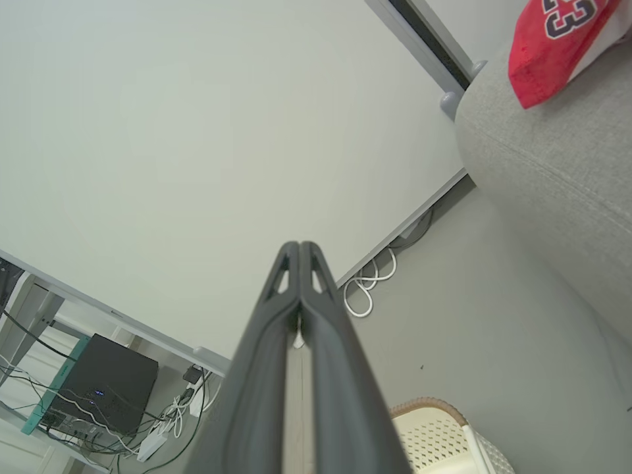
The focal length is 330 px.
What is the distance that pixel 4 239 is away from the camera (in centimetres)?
73.8

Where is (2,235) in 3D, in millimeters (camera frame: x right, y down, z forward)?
(-766, -4, 732)

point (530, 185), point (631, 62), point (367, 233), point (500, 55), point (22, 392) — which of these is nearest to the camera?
point (631, 62)

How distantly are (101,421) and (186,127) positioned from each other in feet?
5.697

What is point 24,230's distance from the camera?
0.732 m

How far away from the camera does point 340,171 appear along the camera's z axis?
733 millimetres

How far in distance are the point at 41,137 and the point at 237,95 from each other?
0.421 metres

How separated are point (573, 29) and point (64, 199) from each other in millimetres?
895

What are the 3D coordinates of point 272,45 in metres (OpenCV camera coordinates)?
(-0.083, -0.357, 0.592)

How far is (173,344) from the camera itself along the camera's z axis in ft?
3.170

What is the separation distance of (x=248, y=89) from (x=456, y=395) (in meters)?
0.681

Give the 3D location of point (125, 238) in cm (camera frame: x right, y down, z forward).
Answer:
(-46.9, 0.4, 76.7)

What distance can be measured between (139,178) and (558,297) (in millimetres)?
832

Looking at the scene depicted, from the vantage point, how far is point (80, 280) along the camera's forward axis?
81.7 cm

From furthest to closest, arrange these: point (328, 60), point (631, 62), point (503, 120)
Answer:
1. point (328, 60)
2. point (503, 120)
3. point (631, 62)

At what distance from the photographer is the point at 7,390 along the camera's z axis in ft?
4.811

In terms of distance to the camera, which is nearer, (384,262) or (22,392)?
(384,262)

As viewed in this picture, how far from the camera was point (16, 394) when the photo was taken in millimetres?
1468

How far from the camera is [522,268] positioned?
0.599 m

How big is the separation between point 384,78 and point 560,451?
2.168ft

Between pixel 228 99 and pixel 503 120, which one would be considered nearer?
pixel 503 120

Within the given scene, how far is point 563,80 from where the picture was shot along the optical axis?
0.240 metres

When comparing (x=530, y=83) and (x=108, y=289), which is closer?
(x=530, y=83)
